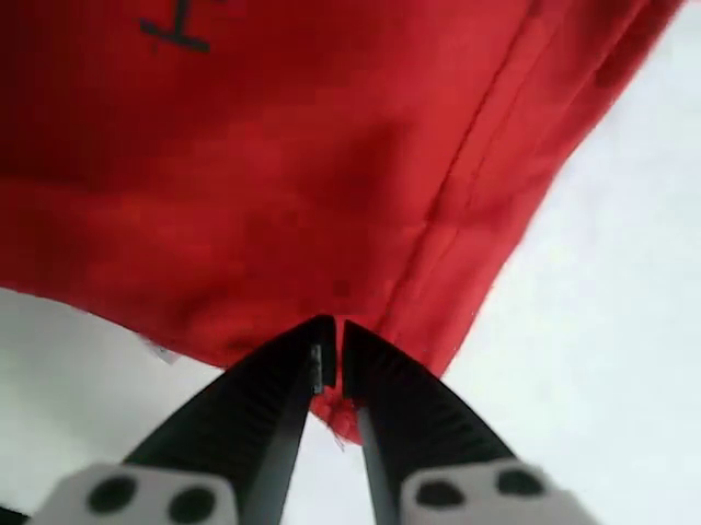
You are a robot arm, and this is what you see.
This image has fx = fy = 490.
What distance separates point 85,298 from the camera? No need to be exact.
6 inches.
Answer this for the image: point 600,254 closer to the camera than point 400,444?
Nope.
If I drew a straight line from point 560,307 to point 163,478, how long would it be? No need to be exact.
5 inches.
